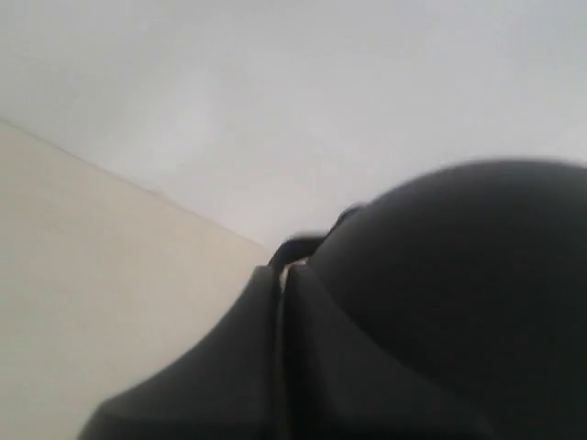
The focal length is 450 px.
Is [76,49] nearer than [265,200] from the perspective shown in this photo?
Yes

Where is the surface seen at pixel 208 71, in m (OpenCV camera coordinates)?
(-0.085, -0.131, 0.464)

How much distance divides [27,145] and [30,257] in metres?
0.141

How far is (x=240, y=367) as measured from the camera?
69 mm

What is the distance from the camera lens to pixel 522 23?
1.447 ft

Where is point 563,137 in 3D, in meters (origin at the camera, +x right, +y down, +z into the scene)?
(0.347, -0.079, 0.582)

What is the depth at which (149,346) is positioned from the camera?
48.8cm

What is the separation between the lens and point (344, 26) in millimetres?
433

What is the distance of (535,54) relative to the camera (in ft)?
1.544

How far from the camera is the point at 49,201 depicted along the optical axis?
0.489 meters

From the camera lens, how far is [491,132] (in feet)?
1.829

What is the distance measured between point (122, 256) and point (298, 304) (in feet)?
1.564

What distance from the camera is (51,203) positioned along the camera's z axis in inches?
19.24

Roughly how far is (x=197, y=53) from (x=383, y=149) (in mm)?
255

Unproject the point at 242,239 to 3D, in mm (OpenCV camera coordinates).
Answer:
(-76, 63, 701)

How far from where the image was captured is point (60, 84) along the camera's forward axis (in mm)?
450

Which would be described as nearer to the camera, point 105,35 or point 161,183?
point 105,35

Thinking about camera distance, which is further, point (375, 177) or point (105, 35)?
point (375, 177)

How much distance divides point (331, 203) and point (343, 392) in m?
0.577

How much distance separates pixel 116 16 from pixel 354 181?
0.344 m

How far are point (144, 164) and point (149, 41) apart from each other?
0.559ft
